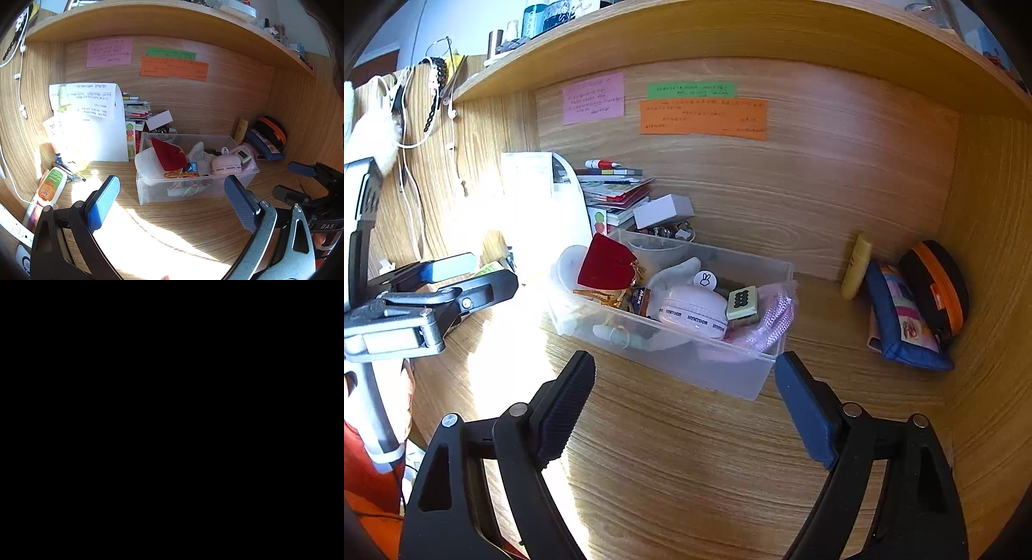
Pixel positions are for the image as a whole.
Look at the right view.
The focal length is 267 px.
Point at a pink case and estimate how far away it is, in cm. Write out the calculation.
Location: (692, 312)
Edges: (663, 298), (727, 317)
Size in the image = sqrt((727 - 663)**2 + (317 - 298)**2) = 67 px
True size ~ 5.6 cm
Distance from the camera = focal length * true size / size in the image = 267 * 5.6 / 67 = 22.3 cm
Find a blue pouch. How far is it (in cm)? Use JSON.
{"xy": [899, 319], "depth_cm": 23.8}
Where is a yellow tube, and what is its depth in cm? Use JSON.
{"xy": [855, 267], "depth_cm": 33.7}
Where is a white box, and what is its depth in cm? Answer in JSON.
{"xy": [662, 212], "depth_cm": 38.1}
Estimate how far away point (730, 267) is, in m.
0.339
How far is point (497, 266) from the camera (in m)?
0.391
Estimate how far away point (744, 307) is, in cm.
20.7
